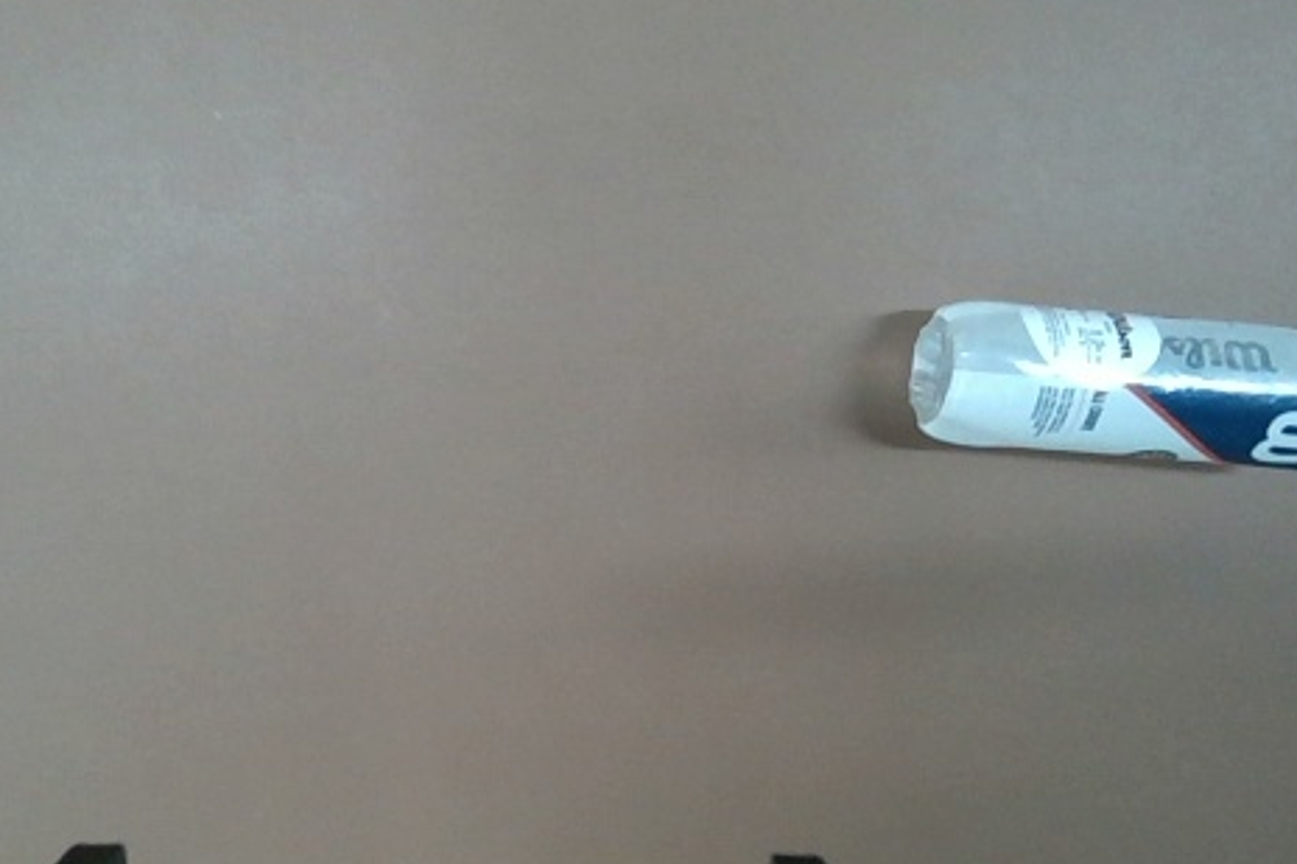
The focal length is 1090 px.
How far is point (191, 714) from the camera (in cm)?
64.8
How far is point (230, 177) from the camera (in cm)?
58.8
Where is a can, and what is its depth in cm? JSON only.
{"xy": [1007, 376], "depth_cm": 53.5}
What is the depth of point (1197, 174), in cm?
58.1
